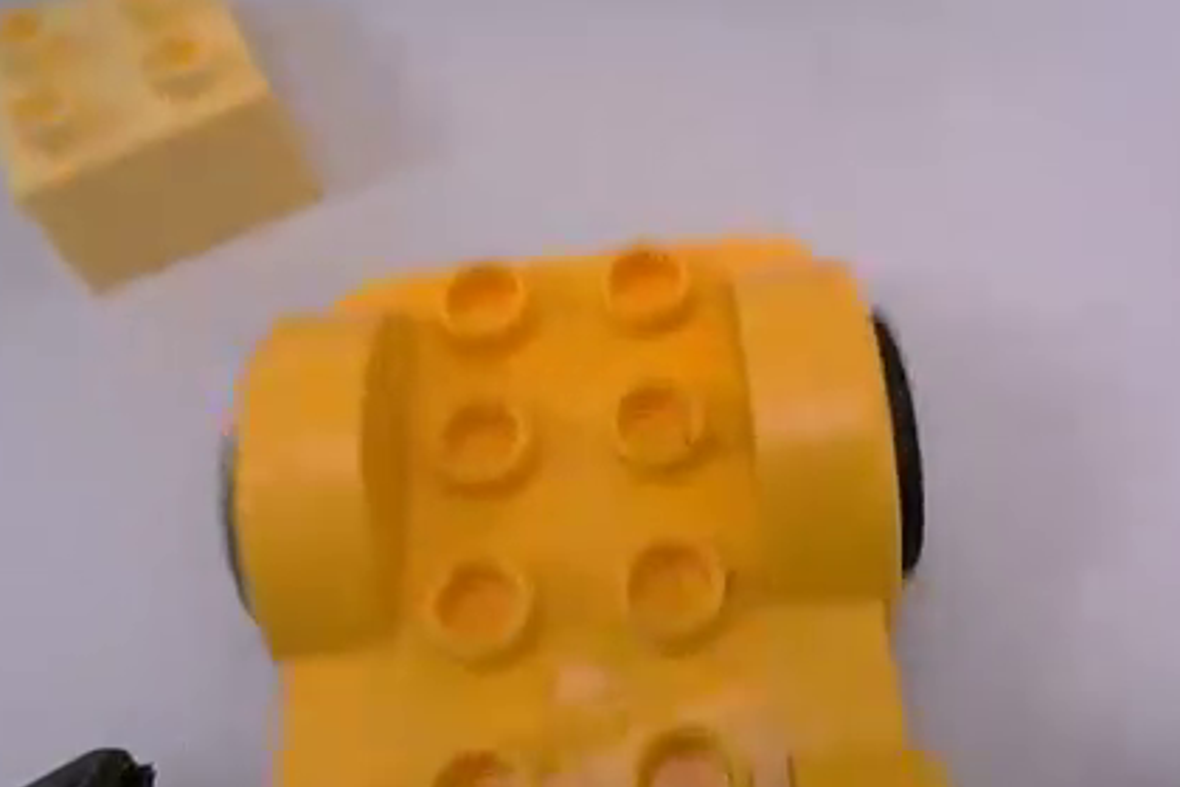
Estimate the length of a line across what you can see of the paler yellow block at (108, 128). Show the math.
Actual size ≈ 3.3 cm
Opposite edges: (6, 174), (253, 65)
Size in pixels = √((253 - 6)² + (174 - 65)²) = 270 px
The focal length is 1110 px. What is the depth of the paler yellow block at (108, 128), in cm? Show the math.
Distance from the camera = focal length × actual size / size in pixels = 1110 × 3.3 / 270 = 13.6 cm
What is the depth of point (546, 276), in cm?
11.7
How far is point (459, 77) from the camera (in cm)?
17.3
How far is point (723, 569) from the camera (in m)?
0.098
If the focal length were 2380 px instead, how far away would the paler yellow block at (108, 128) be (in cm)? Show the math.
Distance from the camera = focal length × actual size / size in pixels = 2380 × 3.3 / 270 = 29.1 cm
